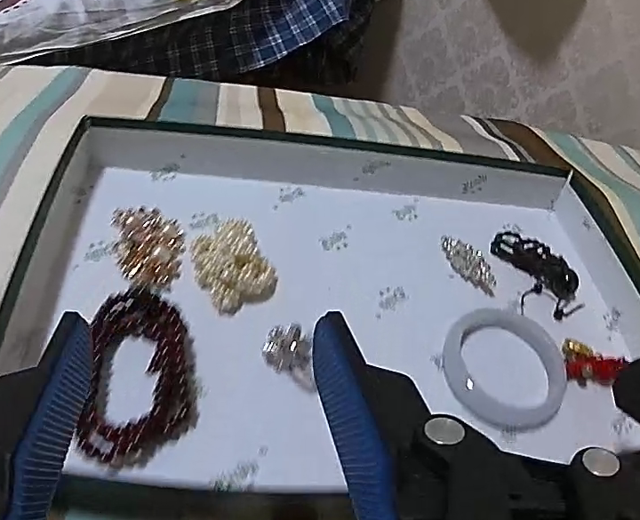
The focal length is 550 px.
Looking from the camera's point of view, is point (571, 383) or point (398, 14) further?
point (398, 14)

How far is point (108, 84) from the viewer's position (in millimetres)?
420

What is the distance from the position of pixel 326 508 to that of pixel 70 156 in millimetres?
216

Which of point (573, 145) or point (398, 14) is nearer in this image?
point (573, 145)

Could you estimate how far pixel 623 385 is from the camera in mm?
169

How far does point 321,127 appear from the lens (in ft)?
1.296

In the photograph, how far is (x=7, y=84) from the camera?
14.77 inches

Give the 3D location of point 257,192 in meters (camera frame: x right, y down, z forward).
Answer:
(-0.037, -0.040, 0.323)

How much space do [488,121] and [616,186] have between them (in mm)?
145

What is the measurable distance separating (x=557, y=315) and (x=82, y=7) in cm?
57.3

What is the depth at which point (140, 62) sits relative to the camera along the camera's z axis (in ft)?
2.159

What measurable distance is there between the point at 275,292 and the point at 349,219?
0.078 meters

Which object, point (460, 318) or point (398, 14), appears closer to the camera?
point (460, 318)

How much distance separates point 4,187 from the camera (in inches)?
10.87

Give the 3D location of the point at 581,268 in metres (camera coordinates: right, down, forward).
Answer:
(0.178, 0.011, 0.341)

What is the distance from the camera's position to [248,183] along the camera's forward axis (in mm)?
327

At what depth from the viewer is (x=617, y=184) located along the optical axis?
0.442m

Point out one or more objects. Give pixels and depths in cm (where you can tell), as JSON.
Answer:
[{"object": "pearl bracelet", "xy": [235, 261]}, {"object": "red knot charm", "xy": [590, 364], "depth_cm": 26.8}, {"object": "crystal brooch", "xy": [468, 261], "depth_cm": 31.8}, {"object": "white bangle", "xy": [506, 364]}, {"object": "shallow white tray", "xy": [44, 275], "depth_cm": 22.9}, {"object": "gold brooch", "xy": [146, 244], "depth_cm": 26.1}]
